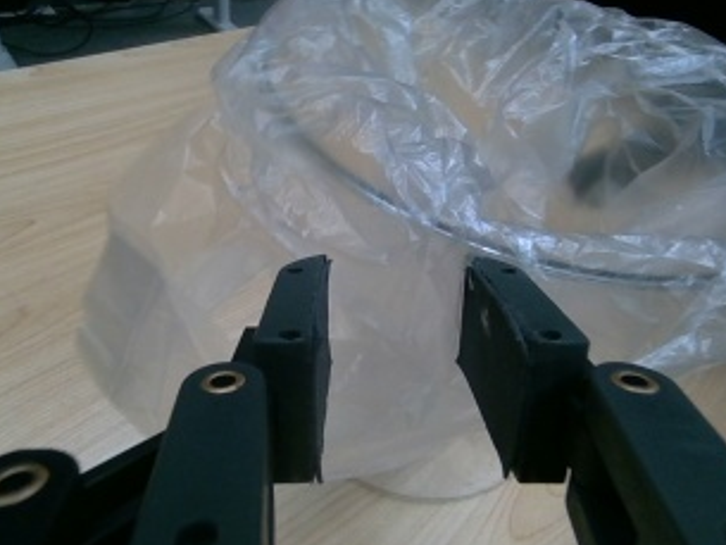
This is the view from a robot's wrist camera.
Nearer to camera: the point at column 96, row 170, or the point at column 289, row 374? the point at column 289, row 374
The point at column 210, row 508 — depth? 1.9 in
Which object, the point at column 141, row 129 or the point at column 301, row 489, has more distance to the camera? the point at column 141, row 129
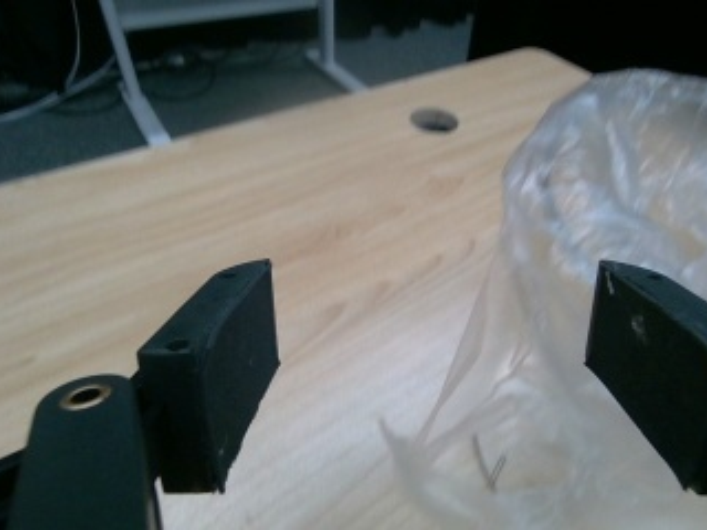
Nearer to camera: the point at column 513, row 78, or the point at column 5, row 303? the point at column 5, row 303
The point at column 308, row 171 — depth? 16.2 in
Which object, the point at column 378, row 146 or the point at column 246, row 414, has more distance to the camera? the point at column 378, row 146
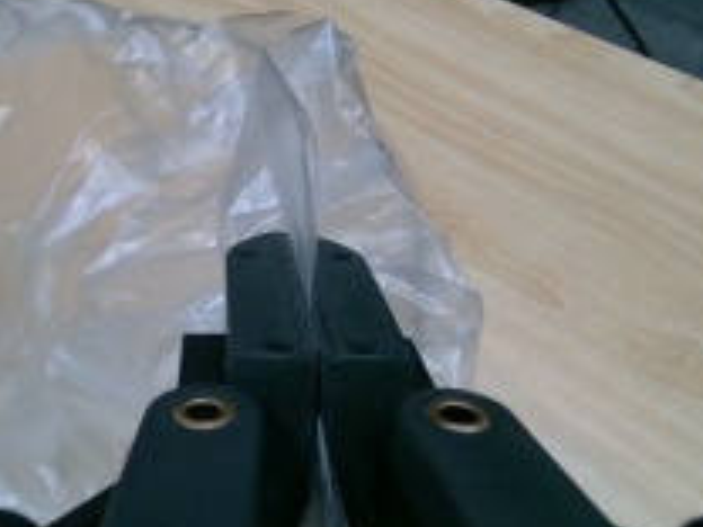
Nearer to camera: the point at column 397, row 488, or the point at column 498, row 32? the point at column 397, row 488
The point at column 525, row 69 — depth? 16.9 in
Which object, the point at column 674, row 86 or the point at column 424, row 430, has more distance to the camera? the point at column 674, row 86
